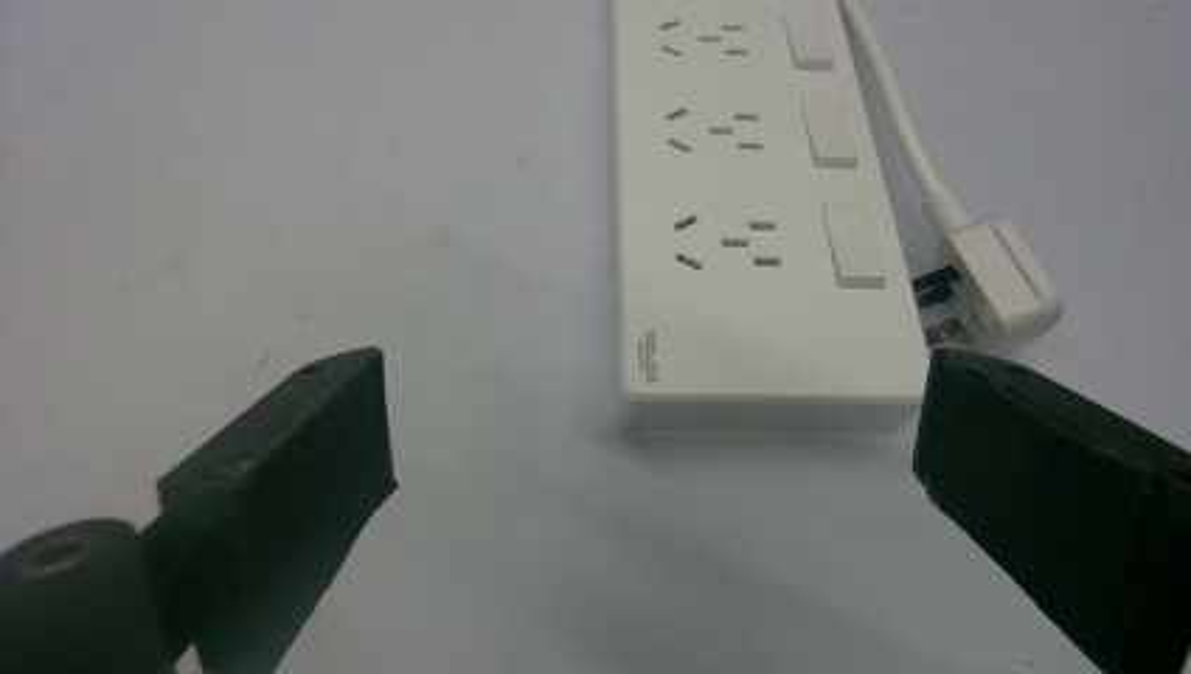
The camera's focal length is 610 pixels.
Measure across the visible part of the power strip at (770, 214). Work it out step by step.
Real span ≈ 8.3 cm
Endpoints: (620, 216), (890, 213)
Apparent span = sqrt((890 - 620)^2 + (216 - 213)^2) = 270 px
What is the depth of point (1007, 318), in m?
0.167
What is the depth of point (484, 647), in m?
0.156
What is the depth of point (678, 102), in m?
0.206
